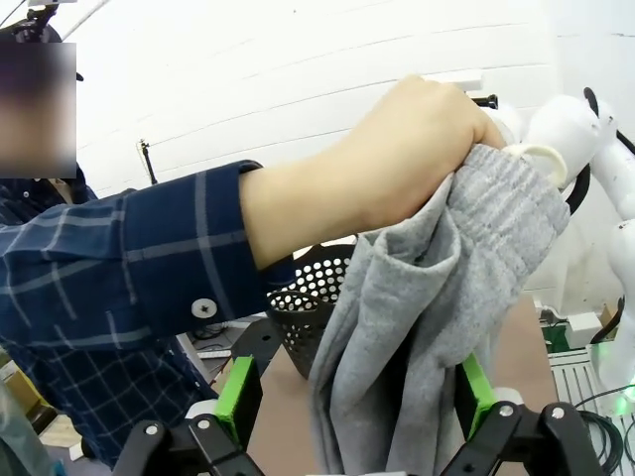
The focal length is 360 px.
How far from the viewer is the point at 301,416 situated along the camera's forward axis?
59.7 centimetres

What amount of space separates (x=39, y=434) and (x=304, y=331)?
8.100 ft

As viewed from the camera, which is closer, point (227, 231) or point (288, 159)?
point (227, 231)

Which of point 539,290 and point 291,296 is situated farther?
point 539,290

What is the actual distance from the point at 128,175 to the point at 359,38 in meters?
1.791

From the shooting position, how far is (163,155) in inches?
82.43

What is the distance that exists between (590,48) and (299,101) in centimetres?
146.5

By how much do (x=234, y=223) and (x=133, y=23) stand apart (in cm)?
236.9

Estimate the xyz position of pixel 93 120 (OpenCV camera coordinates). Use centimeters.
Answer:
(-163.7, -90.2, 218.2)

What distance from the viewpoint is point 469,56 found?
1.346 meters

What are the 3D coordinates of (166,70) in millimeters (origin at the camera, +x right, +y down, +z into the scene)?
(-890, -1021, 1834)

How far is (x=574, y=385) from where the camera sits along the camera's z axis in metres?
0.622

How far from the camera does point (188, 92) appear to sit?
185.5 cm

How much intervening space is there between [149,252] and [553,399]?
25.16 inches

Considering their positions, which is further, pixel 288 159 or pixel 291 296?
pixel 288 159

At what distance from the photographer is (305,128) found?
1.737 m

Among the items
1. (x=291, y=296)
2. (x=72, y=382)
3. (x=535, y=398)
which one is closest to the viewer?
(x=72, y=382)

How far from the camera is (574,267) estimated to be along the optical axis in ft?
5.009

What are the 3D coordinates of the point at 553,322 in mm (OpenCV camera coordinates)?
(1210, 408, 1522)

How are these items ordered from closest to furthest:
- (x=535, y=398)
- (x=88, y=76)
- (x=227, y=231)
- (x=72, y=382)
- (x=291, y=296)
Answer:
(x=227, y=231) → (x=72, y=382) → (x=535, y=398) → (x=291, y=296) → (x=88, y=76)

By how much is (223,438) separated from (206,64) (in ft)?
6.677

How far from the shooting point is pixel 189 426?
0.100 m

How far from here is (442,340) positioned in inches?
5.02
